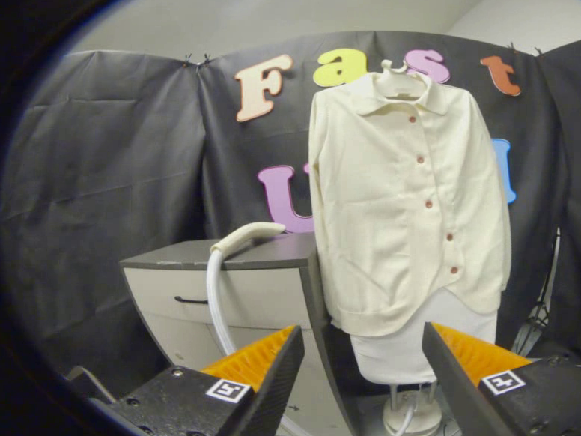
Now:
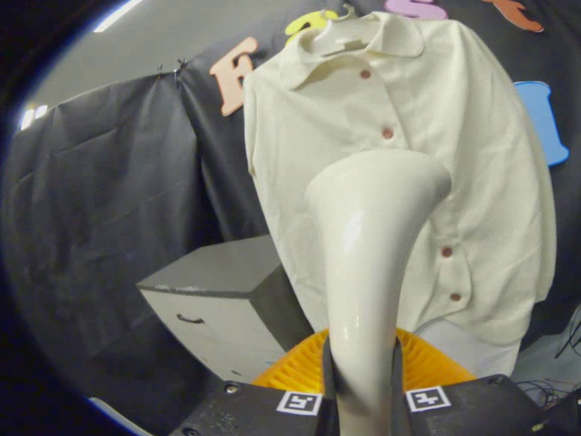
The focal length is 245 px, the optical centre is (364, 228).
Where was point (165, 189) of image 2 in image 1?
[164, 175]
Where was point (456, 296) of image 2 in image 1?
[454, 269]
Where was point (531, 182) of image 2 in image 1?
[498, 200]
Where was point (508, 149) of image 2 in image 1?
[486, 179]
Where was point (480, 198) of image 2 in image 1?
[469, 205]
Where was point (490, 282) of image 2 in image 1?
[475, 260]
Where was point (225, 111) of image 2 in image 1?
[241, 117]
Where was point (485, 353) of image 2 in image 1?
[473, 322]
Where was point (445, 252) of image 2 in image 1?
[449, 237]
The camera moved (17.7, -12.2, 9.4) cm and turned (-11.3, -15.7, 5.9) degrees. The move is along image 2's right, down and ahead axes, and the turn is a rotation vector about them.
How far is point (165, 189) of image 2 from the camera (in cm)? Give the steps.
Same point in image 1: (164, 175)
Lens distortion: too large to triangulate
Depth ≈ 64.0 cm
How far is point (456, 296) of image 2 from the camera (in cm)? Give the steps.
Same point in image 1: (454, 269)
Lens distortion: too large to triangulate
Depth ≈ 30.9 cm
